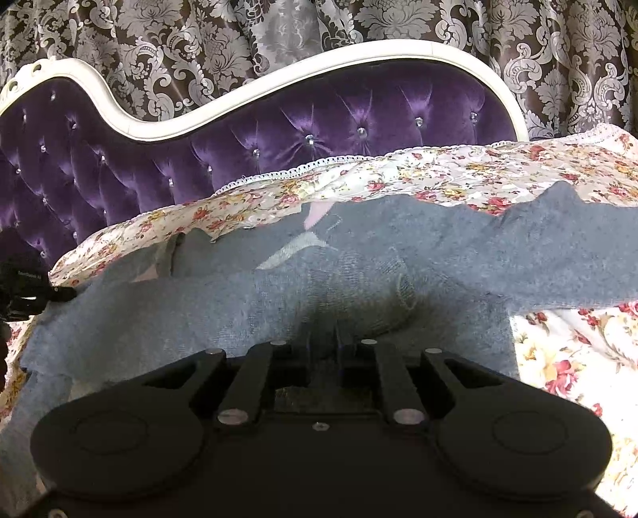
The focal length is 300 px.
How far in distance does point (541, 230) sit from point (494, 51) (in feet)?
1.42

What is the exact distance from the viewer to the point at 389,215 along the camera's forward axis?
0.23 meters

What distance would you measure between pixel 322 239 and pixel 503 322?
149 mm

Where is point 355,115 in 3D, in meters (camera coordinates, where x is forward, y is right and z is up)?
(0.415, 0.048, 0.225)

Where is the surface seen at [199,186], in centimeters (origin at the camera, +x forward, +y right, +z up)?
(49.6, -22.6, 13.8)

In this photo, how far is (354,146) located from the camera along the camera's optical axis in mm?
435

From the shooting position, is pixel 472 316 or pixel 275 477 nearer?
pixel 275 477

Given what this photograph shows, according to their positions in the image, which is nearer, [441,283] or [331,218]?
[441,283]

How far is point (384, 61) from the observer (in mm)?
383

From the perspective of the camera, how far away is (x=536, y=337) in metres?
0.12

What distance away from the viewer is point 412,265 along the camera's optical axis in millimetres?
173

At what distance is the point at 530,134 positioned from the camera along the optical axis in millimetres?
429

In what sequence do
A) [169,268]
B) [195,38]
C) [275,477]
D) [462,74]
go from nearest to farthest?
1. [275,477]
2. [169,268]
3. [462,74]
4. [195,38]

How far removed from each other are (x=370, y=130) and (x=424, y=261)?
321 millimetres

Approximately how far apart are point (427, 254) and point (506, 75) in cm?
46.5

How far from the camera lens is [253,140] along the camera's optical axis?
17.71 inches

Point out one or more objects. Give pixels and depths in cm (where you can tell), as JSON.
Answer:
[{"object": "grey knit garment", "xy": [279, 287]}, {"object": "tufted headboard", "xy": [120, 167], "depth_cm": 47.7}, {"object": "damask curtain", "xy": [199, 40], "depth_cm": 42.1}, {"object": "bedspread", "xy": [558, 351], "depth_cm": 10.6}]

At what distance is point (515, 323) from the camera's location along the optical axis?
128 mm
